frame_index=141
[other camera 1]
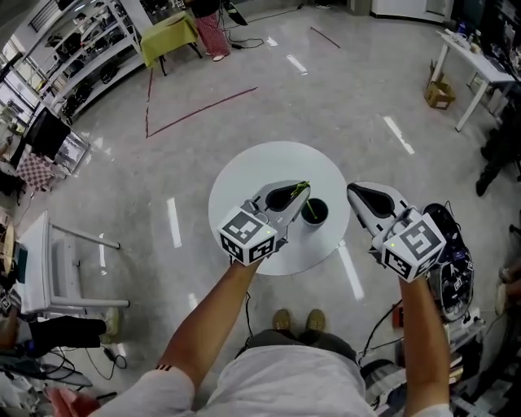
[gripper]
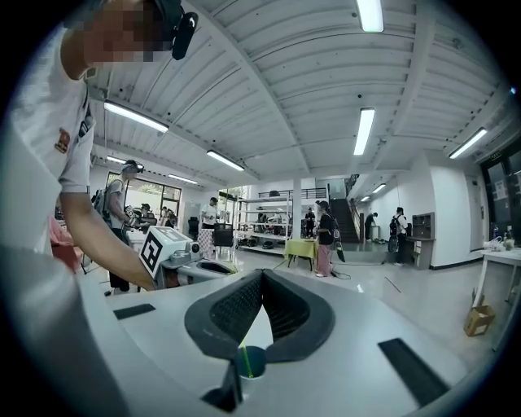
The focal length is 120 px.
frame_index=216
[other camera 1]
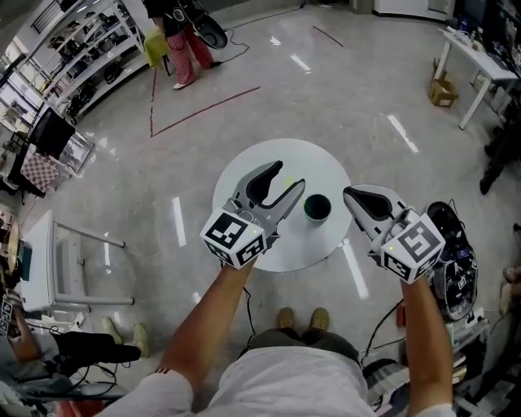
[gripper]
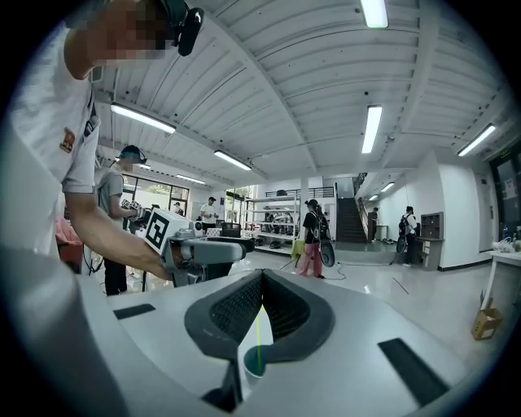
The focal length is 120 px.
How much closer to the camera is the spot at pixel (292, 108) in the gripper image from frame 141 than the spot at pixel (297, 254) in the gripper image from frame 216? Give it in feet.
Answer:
5.2 feet
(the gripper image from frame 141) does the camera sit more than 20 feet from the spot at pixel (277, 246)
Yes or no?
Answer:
No
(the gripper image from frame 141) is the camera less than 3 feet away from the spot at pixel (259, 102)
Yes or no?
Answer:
No
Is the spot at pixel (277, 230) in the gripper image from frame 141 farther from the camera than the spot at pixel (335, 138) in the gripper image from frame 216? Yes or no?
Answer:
Yes
